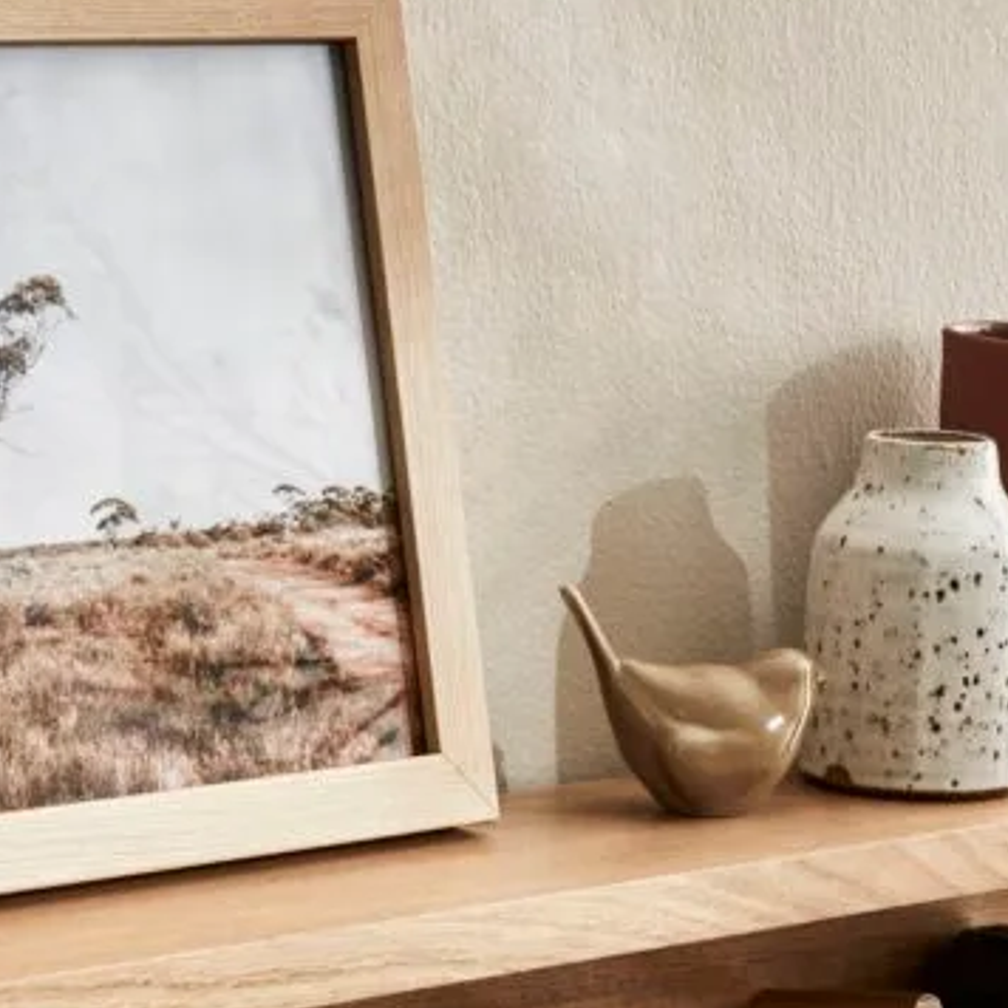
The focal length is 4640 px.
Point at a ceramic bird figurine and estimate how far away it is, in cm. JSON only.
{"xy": [700, 720], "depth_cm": 130.0}
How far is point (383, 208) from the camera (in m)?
1.268
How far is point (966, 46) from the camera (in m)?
1.426
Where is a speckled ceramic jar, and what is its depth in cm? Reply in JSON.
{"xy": [924, 624], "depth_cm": 132.9}
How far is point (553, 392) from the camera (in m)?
1.346
